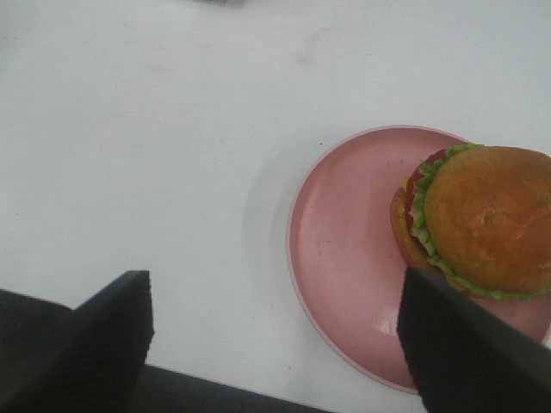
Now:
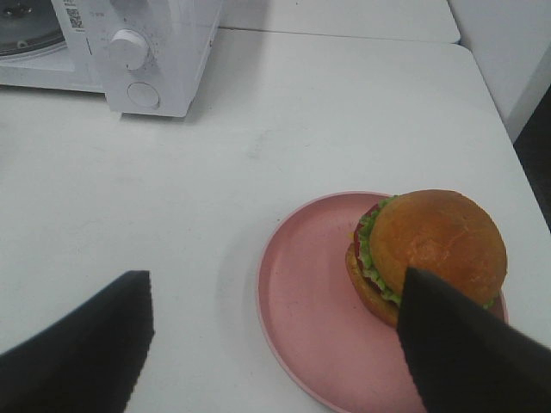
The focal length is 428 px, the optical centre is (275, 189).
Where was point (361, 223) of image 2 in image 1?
[419, 171]
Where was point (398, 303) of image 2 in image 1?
[444, 272]
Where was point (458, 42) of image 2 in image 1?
out of view
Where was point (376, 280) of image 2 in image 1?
[425, 242]
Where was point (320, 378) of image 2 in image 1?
[342, 325]
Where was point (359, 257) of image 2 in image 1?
[410, 213]
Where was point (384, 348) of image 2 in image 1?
hidden
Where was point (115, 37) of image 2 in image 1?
out of view
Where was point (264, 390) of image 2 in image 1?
[283, 326]
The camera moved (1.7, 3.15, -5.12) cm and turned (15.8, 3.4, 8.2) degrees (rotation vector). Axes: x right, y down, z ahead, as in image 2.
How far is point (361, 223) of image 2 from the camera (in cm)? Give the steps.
Match in image 1: (419, 171)
Lens distortion: small
Without the rotation = (419, 171) rotated by (-15.8, -3.4, -8.2) degrees = (398, 271)
Shift in y = 271 − 223 = 48 px
Pixels from centre = 271 − 189 = 82 px
Depth = (focal length × move down − pixels from centre × move ahead) / shift = (428 × 3.15 − 82 × (-5.12)) / 48 = (1348.2 − (-419.84)) / 48 = 1768.04 / 48 = 36.8 cm
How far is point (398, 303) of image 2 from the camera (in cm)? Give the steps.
Match in image 1: (444, 272)
Lens distortion: small
Without the rotation = (444, 272) rotated by (-15.8, -3.4, -8.2) degrees = (448, 375)
Shift in y = 375 − 303 = 72 px
Pixels from centre = 375 − 189 = 186 px
Depth = (focal length × move down − pixels from centre × move ahead) / shift = (428 × 3.15 − 186 × (-5.12)) / 72 = (1348.2 − (-952.32)) / 72 = 2300.52 / 72 = 32.0 cm
